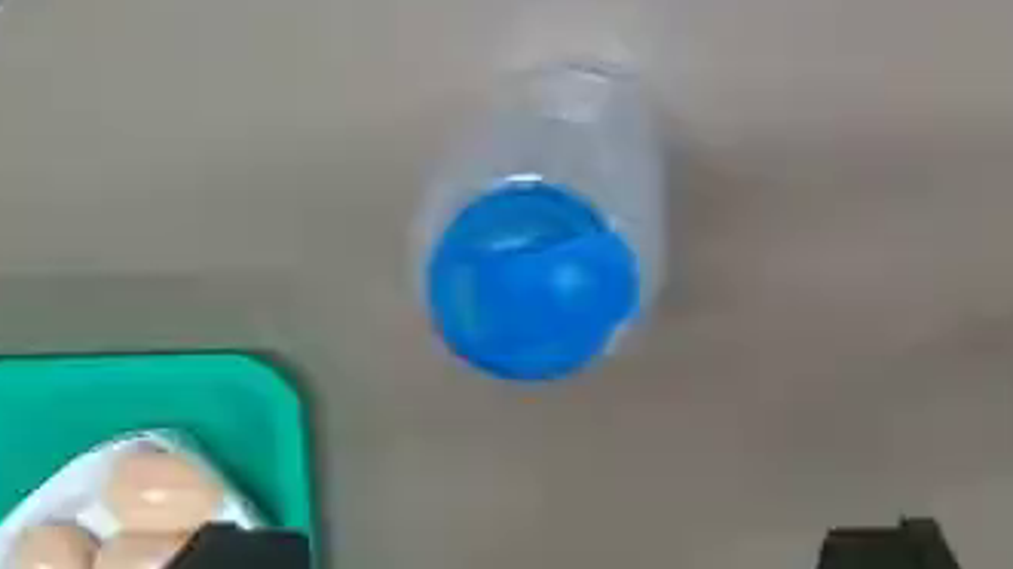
Prompt: Judging by the image, how wide do you think the blue cap is in cm?
Response: roughly 6.2 centimetres

Prompt: distance from camera to the blue cap in cm?
Response: roughly 36.3 centimetres

